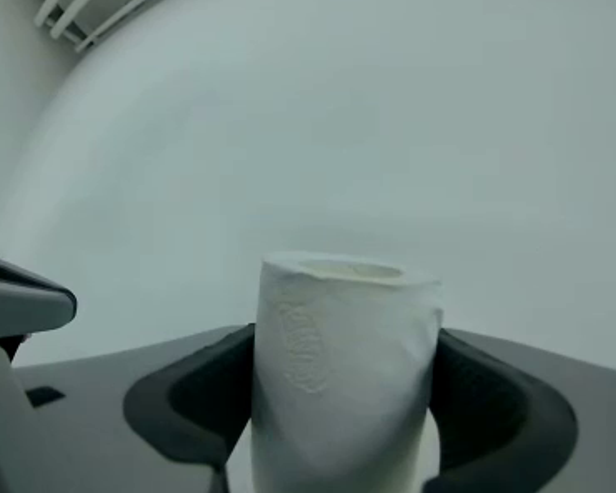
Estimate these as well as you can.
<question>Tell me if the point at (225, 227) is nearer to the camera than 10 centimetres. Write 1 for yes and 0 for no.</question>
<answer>0</answer>
